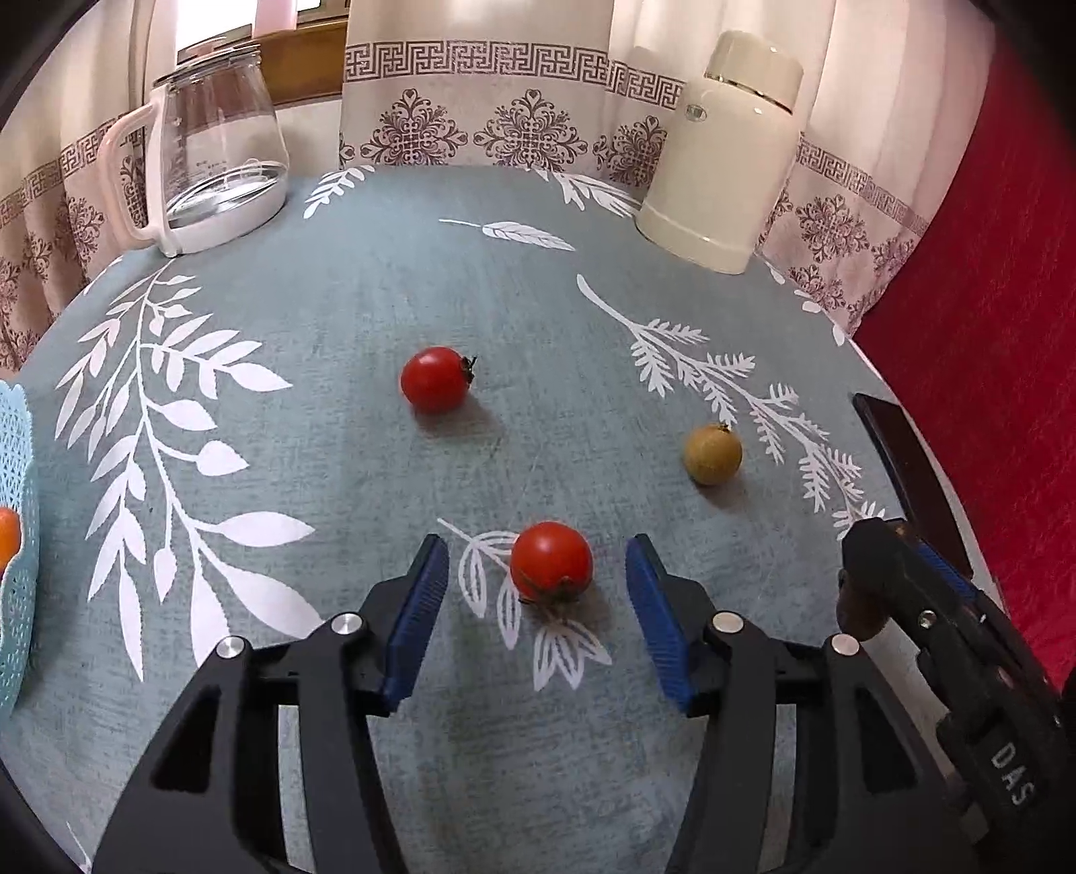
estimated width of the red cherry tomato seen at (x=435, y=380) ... 29 millimetres
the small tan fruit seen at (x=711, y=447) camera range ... 168 millimetres
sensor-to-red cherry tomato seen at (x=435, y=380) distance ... 167 millimetres
